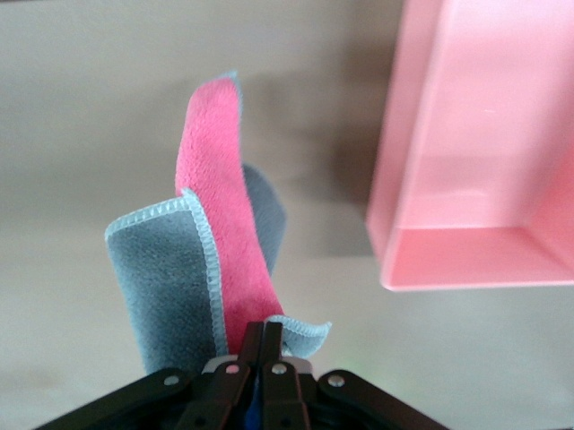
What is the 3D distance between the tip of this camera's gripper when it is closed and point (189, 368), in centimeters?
3.6

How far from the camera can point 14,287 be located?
0.449m

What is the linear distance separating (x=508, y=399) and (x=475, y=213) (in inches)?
20.10

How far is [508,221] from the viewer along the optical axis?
457mm

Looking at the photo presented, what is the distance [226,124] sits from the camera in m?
0.189

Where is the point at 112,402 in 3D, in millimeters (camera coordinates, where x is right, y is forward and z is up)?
(-51, 99, -54)

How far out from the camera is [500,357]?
62.7cm

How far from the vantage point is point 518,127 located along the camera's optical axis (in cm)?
38.6

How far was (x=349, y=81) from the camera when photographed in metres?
0.346

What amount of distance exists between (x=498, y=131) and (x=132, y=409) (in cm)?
43.0

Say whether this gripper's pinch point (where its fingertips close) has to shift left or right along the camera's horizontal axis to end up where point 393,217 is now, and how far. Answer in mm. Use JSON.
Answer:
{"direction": "right", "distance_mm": 111}

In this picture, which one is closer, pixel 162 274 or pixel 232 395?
pixel 232 395

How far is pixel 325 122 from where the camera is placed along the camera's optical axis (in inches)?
14.40

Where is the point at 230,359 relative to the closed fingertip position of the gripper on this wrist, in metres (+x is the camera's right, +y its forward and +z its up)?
(-0.012, -0.029, 0.004)

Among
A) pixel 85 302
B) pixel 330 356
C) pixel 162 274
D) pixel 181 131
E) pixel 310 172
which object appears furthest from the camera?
pixel 330 356

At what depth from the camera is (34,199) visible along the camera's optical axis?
0.386m

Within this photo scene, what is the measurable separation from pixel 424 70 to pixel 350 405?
253mm

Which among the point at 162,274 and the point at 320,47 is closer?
the point at 162,274

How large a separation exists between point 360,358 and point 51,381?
0.511 m

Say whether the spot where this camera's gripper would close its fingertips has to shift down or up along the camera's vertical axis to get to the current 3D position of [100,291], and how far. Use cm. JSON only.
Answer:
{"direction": "down", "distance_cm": 4.2}

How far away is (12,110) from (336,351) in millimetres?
537

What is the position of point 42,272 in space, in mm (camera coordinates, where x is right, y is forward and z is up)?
(-316, 440, -72)

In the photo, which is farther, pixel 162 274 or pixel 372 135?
pixel 372 135

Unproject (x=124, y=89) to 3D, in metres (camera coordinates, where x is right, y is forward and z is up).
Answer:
(-0.159, 0.332, 0.123)

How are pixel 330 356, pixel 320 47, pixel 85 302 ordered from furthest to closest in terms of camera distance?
pixel 330 356, pixel 85 302, pixel 320 47

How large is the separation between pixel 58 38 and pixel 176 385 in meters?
0.335

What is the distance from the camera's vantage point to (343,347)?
22.55 inches
